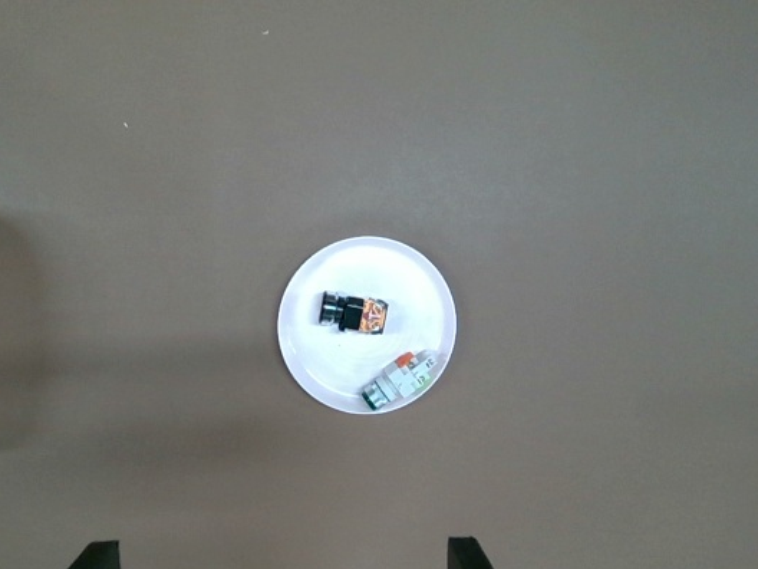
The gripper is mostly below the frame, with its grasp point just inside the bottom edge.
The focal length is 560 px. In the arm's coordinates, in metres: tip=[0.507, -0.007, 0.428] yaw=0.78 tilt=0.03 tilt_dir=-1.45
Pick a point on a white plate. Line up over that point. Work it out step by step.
White plate: at (332, 362)
Going straight down, the gripper lands at: (313, 347)
Offset right in the picture ≈ 0.020 m
Offset up in the picture ≈ -0.017 m
Picture right, in the arm's axes = (cos(yaw), sin(yaw)) = (cos(0.78), sin(0.78)) = (0.711, 0.703)
Picture up, in the arm's axes = (-sin(yaw), cos(yaw)) = (-0.703, 0.711)
Move = offset right × picture right + offset up × picture up = 0.020 × (0.711, 0.703) + (-0.017) × (-0.703, 0.711) = (0.026, 0.002) m
Goal = tip + move = (0.507, -0.007) + (0.026, 0.002) = (0.533, -0.005) m
Length of the move = √(0.026² + 0.002²) = 0.026 m
Lined up before moving (within 0.02 m)? 0.026 ≥ 0.02, so no
